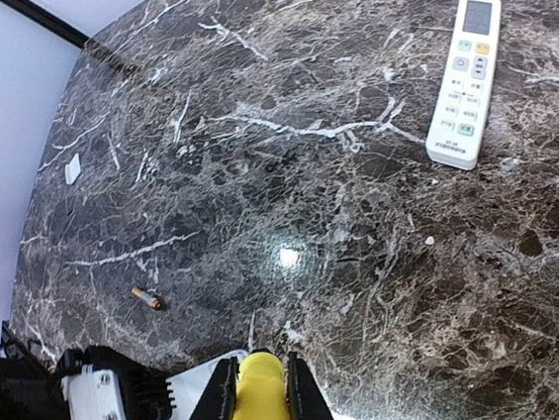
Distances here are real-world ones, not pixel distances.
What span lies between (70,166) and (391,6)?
0.53 m

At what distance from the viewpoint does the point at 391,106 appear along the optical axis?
24.6cm

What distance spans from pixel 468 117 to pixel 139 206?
0.34 metres

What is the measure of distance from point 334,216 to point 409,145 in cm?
7.6

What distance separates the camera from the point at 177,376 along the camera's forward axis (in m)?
0.28

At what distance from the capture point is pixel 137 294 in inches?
12.64

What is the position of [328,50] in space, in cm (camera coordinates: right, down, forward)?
(4.7, -14.8, 29.0)

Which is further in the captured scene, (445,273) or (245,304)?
(245,304)

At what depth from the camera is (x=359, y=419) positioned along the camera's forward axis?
0.646ft

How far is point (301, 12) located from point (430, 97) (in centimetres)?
18.0

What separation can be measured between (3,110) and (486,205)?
33.91 inches

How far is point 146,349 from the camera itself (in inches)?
12.09

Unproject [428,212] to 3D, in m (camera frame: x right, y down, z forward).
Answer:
(0.101, 0.002, 0.214)

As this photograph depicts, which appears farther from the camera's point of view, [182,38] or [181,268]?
[182,38]

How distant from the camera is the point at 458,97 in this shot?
19.9cm

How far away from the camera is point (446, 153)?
0.20m

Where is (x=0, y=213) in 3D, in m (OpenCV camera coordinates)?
(-0.601, 0.012, 0.559)

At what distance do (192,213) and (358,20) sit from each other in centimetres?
24.6

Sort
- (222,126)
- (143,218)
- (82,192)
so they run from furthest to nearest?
(82,192) → (143,218) → (222,126)

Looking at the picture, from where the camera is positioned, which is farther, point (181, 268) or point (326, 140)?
point (181, 268)

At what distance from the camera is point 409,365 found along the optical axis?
19.4 cm

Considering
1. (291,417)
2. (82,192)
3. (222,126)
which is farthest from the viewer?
(82,192)

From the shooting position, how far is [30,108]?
615mm
